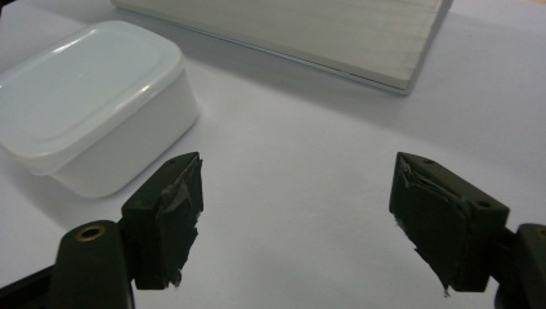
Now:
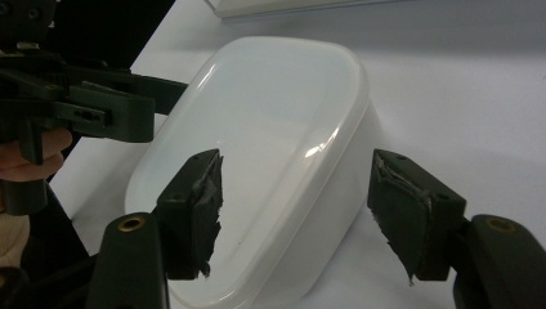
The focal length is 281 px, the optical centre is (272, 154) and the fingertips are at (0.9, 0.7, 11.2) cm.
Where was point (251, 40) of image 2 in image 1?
[126, 24]
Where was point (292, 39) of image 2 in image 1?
[151, 32]
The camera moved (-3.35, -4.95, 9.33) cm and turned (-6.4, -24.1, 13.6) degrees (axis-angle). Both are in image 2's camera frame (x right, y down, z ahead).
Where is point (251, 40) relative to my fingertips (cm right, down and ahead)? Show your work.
In image 1: (126, 24)
Lens distortion: small, but the shift is too small to rely on once the turn is undone
Depth by eye ≈ 15.7 cm
Right of the camera = (x - centre x) * depth / focal length = (251 - 272) * 15.7 / 281 = -1.2 cm
Down from the camera = (y - centre y) * depth / focal length = (40 - 154) * 15.7 / 281 = -6.4 cm
From the fingertips = (right, down, depth) - fingertips = (-1.2, -6.4, 15.7) - (0.9, 0.7, 11.2) = (-2.1, -7.1, 4.5) cm
Between the fingers? no
